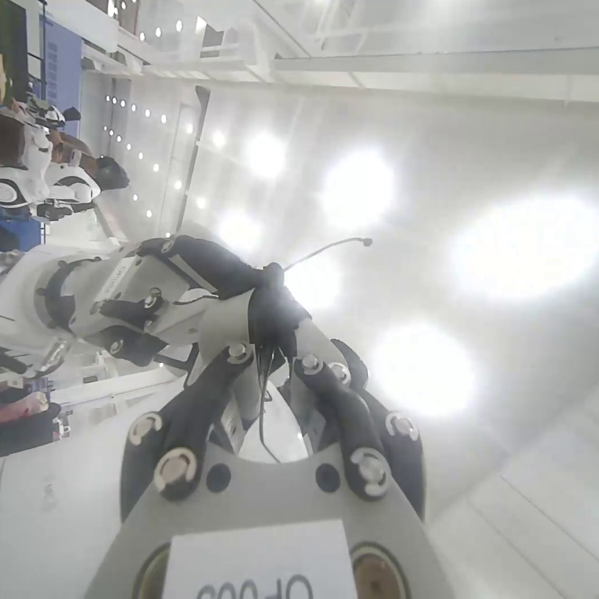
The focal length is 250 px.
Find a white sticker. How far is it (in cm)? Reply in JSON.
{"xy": [289, 560], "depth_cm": 4.7}
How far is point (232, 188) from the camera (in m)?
5.17
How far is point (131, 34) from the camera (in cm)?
493.4
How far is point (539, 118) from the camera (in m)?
3.25
